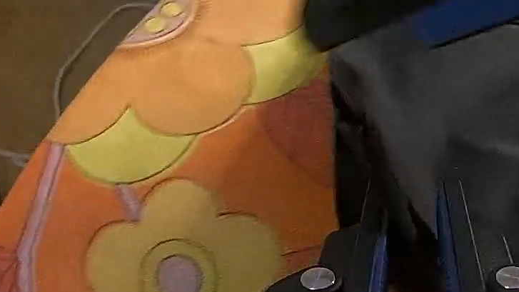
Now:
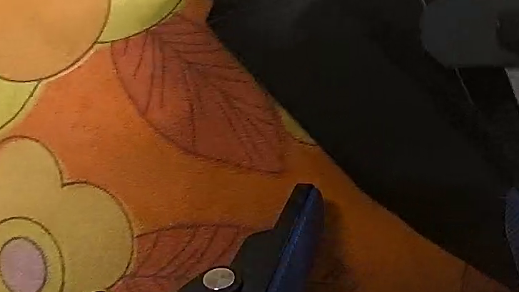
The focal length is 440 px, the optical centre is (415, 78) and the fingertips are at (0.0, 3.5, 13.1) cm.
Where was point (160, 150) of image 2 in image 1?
[307, 187]
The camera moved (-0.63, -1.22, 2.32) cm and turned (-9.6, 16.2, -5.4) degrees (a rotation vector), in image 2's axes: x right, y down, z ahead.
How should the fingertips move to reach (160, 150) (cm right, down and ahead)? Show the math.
Same point in image 1: (307, 187)
Lens distortion: too large to triangulate
Depth by eye: about 11.1 cm
Right of the camera: about -7.4 cm
Down from the camera: about 2.1 cm
Offset = (right, down, depth) - fingertips = (-7.4, 2.1, 11.1) - (0.0, 3.5, 13.1) = (-7.4, -1.4, -2.0) cm
Is that point where the fingertips would close? no
